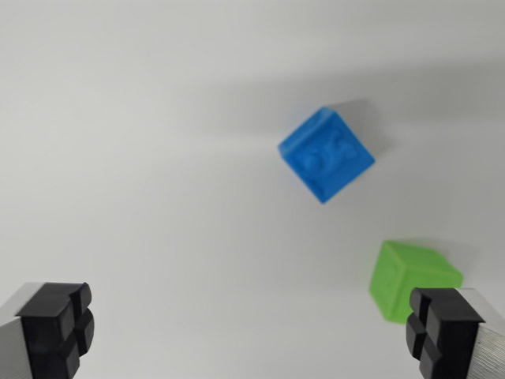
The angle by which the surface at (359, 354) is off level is 0°.
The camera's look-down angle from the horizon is 76°.
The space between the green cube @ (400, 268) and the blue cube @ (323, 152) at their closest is 8.4 cm.
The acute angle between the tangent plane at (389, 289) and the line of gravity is 3°.
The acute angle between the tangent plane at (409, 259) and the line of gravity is 2°.
